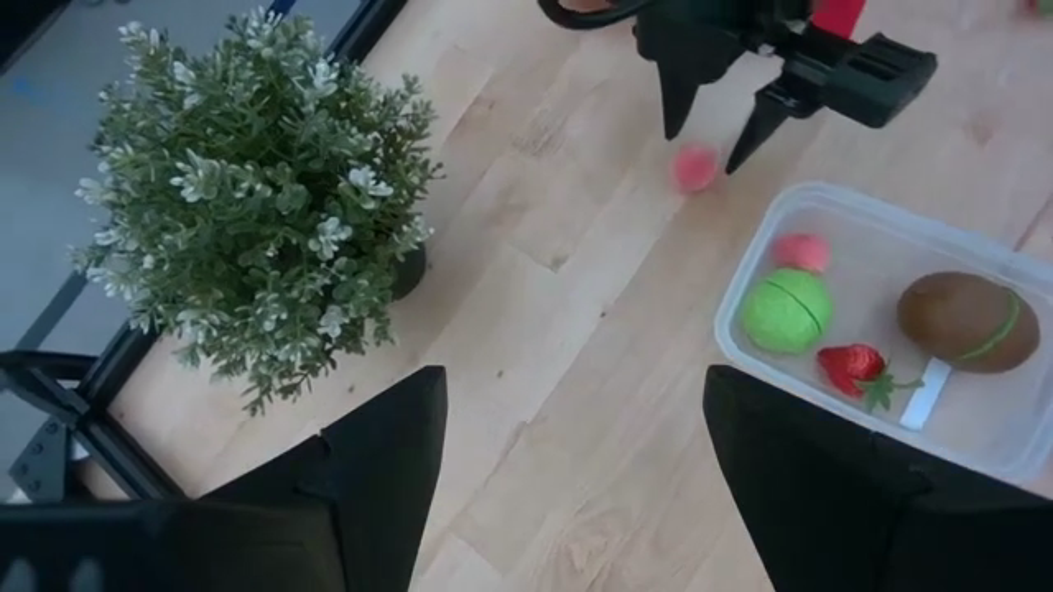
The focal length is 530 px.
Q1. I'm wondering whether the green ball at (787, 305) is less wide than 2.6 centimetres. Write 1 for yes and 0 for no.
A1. 0

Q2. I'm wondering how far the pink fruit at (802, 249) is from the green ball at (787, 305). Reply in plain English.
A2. Somewhere around 4.5 centimetres.

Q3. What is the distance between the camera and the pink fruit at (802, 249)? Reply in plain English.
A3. I'd say 33.5 centimetres.

